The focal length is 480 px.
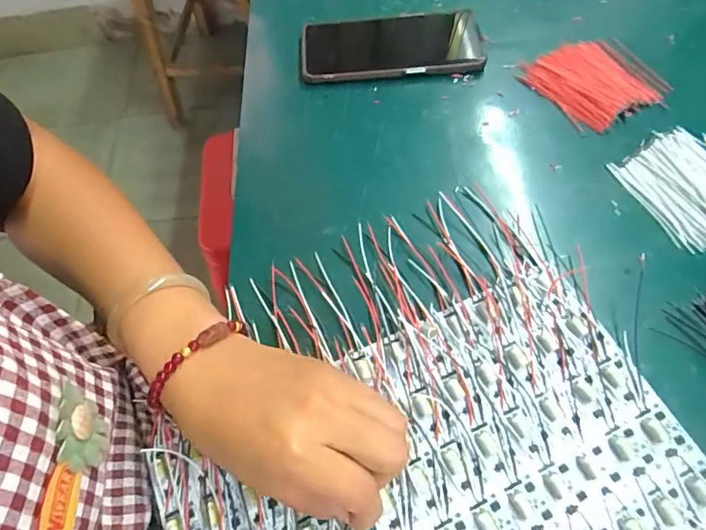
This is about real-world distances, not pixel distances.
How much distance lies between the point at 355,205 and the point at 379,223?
2.7 centimetres

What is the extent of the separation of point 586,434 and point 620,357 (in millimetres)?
55

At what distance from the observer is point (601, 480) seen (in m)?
0.268

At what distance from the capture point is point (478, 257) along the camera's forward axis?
339 mm

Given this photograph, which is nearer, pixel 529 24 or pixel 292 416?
pixel 292 416

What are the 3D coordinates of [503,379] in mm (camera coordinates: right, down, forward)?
(93, 71, 296)

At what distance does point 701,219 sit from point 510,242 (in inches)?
5.14

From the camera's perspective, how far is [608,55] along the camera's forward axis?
40.7 centimetres

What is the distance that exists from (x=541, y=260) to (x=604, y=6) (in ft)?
0.964

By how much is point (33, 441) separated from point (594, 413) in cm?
28.6

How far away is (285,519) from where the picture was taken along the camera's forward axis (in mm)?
270

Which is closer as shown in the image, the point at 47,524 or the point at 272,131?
the point at 47,524

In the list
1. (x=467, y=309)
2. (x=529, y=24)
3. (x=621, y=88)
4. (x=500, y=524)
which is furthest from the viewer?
(x=529, y=24)

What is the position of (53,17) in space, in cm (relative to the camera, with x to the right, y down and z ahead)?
(-89.7, -74.0, 143.3)

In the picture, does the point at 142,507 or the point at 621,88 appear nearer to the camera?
the point at 142,507

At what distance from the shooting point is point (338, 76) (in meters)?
0.423

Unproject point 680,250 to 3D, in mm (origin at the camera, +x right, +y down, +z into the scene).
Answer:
(227, -10, 332)

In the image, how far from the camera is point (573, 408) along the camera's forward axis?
287mm

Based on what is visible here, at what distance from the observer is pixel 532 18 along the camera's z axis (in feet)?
1.487

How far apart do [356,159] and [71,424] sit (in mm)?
279

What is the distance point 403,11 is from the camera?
46.7 centimetres

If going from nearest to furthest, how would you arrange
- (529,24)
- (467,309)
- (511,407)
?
(511,407) < (467,309) < (529,24)

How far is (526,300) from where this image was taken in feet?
1.045
